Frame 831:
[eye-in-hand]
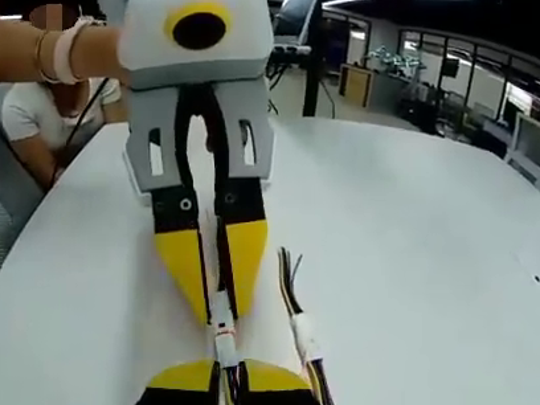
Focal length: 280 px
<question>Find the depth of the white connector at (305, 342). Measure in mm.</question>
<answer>155 millimetres</answer>
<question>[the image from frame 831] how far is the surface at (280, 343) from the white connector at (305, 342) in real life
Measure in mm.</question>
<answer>15 millimetres</answer>
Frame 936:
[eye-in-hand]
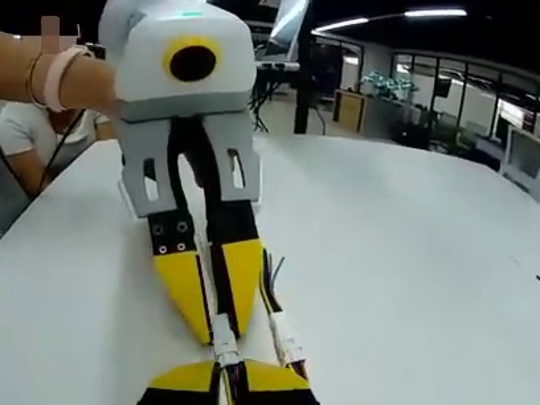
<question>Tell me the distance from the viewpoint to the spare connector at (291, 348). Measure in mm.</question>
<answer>131 millimetres</answer>
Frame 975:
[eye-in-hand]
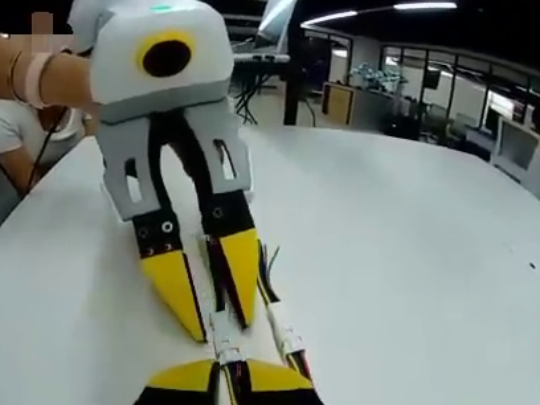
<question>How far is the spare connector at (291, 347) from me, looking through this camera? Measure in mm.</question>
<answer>130 millimetres</answer>
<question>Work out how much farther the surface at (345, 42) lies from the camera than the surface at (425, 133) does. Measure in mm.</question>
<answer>961 millimetres</answer>
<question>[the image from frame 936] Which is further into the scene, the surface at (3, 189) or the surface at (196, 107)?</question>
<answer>the surface at (3, 189)</answer>
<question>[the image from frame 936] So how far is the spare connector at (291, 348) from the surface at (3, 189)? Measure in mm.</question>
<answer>343 millimetres</answer>
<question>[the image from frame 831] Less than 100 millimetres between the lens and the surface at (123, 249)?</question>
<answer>nope</answer>
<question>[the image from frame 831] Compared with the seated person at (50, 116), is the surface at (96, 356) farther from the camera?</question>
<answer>nope</answer>
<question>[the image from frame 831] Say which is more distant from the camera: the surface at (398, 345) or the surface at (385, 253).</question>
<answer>the surface at (385, 253)</answer>
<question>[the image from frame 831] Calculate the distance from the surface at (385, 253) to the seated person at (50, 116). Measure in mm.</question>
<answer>781 millimetres</answer>
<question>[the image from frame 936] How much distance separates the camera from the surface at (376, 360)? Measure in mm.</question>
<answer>132 millimetres</answer>
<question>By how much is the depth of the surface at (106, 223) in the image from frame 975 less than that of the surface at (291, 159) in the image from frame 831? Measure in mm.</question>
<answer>174 millimetres</answer>
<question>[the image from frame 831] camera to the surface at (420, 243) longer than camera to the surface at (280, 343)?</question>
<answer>yep</answer>
